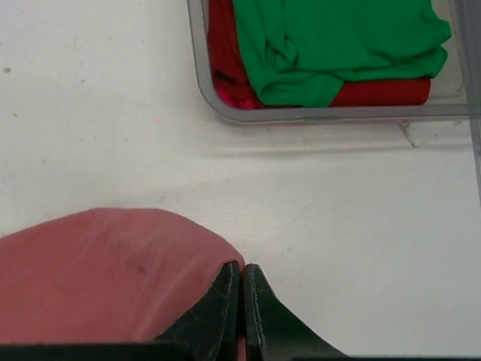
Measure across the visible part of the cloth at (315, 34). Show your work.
True span ~ 22.1 cm
Endpoints: (237, 34), (449, 34)
Span in pixels = 449 - 237 = 212 px
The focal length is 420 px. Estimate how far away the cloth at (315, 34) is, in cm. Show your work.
Distance from the camera = focal length * true span / span in pixels = 420 * 22.1 / 212 = 43.8 cm
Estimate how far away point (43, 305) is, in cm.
36.9
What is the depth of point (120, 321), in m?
0.364
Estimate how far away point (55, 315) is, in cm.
36.9
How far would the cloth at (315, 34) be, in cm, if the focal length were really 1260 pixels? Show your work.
Distance from the camera = focal length * true span / span in pixels = 1260 * 22.1 / 212 = 131.3 cm
